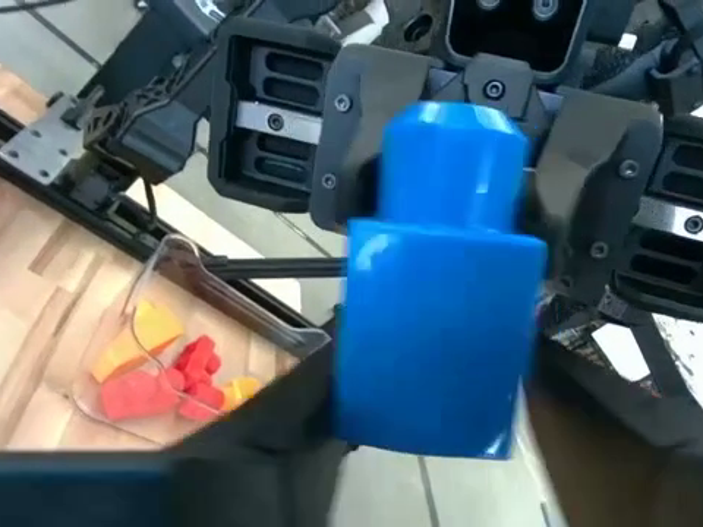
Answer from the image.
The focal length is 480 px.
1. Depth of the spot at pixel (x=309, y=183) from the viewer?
Measured from the camera, the spot at pixel (x=309, y=183) is 17.8 centimeters away.
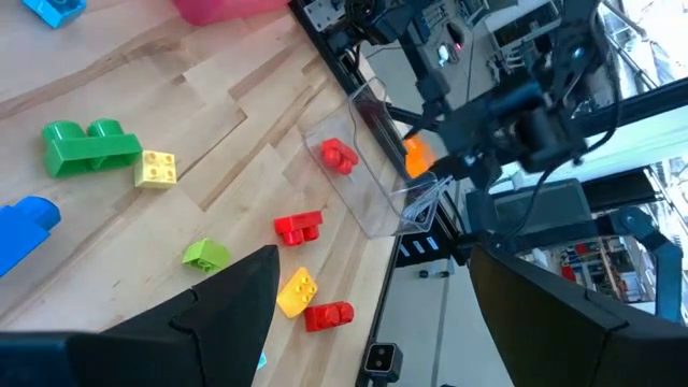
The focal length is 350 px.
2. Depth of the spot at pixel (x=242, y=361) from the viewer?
Measured from the camera, the spot at pixel (x=242, y=361) is 7.8 centimeters away.
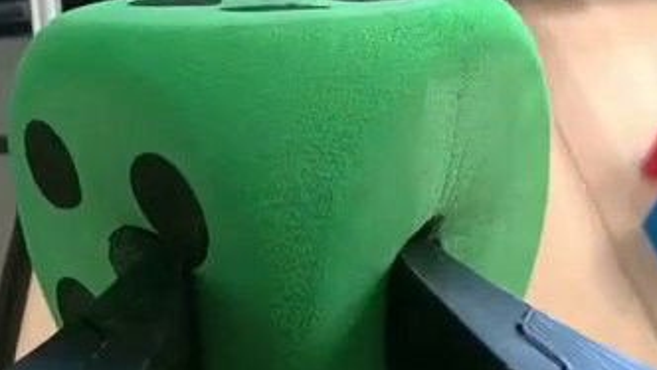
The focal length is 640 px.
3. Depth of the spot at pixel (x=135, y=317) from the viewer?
Measured from the camera, the spot at pixel (x=135, y=317) is 7.2 centimeters away.
